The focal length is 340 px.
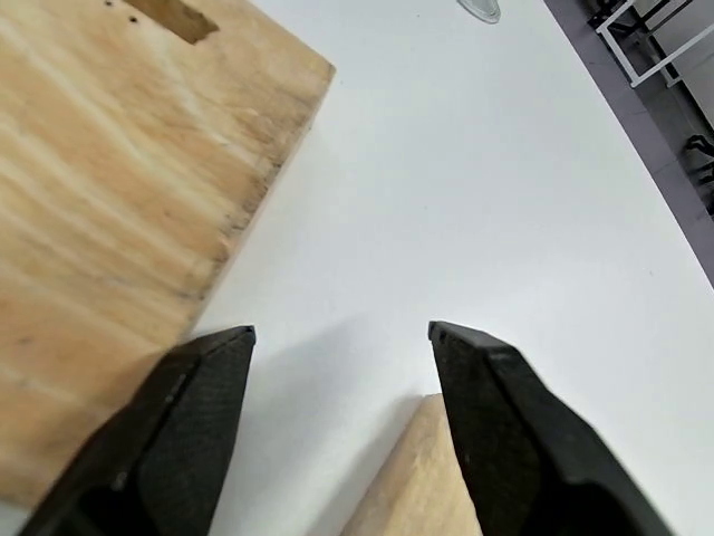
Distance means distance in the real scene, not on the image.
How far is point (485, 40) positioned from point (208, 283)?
259mm

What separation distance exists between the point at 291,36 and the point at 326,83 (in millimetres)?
20

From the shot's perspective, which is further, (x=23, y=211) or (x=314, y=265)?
(x=314, y=265)

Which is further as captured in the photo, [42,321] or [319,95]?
[319,95]

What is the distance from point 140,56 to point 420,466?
148 mm

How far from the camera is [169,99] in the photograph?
0.094 meters

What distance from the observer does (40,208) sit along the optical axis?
0.244 ft

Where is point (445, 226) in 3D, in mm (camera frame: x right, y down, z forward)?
(47, -35, 170)

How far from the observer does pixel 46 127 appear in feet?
0.258

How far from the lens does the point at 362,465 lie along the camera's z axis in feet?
0.376

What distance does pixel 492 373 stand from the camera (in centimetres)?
6.7

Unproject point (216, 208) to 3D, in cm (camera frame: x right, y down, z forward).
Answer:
(-3.7, -2.3, 9.1)

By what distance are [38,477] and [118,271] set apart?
1.72 inches

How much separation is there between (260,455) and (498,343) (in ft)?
0.250

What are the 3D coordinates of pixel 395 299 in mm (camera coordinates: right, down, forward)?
(18, 2, 142)

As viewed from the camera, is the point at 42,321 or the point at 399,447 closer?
the point at 42,321

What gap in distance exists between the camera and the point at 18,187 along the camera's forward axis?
0.241 feet

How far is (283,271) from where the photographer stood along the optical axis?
122 mm

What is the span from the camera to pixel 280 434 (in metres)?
0.107

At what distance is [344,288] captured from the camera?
132 millimetres

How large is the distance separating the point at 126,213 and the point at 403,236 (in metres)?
0.107
